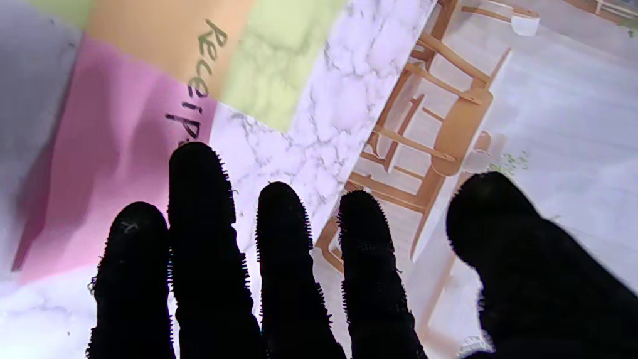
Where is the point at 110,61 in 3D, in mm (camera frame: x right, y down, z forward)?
(-80, -45, 130)

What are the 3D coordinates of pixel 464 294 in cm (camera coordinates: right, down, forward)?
(21.9, 17.2, 51.5)

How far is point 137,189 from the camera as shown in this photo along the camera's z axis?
164 mm

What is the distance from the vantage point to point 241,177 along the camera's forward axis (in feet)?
0.794

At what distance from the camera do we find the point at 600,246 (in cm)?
49.3

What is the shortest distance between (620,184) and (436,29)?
389 millimetres

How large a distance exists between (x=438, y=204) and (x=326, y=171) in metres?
0.270

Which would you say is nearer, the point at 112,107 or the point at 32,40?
the point at 32,40

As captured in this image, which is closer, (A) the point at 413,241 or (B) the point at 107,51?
(B) the point at 107,51

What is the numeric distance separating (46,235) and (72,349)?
0.240ft

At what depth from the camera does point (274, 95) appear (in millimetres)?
238

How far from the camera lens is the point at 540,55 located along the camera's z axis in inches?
25.02

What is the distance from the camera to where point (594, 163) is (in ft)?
1.786

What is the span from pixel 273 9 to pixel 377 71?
22.6cm

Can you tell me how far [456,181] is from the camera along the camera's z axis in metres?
0.583

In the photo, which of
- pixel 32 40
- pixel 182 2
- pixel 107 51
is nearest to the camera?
pixel 32 40

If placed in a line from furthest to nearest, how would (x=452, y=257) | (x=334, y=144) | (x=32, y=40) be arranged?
(x=452, y=257) → (x=334, y=144) → (x=32, y=40)

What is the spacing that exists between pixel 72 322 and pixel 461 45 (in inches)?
27.20

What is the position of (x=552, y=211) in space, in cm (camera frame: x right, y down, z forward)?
(35.7, 5.0, 52.9)

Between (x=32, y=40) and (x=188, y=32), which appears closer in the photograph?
(x=32, y=40)

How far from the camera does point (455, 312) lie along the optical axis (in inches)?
20.02

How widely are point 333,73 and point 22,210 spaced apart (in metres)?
0.244

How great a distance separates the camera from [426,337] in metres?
0.504
